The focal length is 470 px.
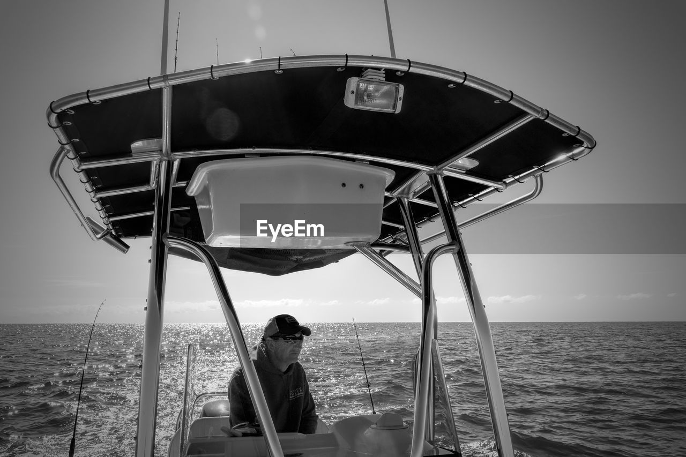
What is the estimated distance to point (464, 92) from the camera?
6.73ft

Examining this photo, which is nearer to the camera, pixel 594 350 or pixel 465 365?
pixel 465 365

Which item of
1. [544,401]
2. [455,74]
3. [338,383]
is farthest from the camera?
[544,401]

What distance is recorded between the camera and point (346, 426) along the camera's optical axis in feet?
6.92

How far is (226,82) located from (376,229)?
1123 millimetres

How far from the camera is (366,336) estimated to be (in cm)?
440

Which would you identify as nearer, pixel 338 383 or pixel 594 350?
pixel 338 383

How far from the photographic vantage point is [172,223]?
11.9 feet

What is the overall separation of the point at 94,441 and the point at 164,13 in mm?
12352

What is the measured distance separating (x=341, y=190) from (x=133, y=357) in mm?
36384

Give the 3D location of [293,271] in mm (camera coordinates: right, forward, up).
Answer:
(-431, 4055, -377)

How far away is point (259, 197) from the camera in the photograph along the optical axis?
2373mm

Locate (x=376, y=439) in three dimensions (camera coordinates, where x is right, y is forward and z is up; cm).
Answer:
(15, 210, -95)

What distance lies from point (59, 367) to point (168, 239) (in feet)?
104

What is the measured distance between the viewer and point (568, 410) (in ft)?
56.0

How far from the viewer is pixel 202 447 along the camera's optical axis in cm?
203

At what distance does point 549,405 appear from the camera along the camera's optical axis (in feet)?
58.5

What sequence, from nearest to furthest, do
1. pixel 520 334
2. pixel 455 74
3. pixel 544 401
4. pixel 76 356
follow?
pixel 455 74 < pixel 544 401 < pixel 76 356 < pixel 520 334

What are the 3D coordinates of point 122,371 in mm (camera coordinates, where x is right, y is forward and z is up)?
(-11775, 24969, -7630)

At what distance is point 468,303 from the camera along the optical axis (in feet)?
7.84

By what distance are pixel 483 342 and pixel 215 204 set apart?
1.51 m

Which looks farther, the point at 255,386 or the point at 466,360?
the point at 466,360

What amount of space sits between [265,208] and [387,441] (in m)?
1.25
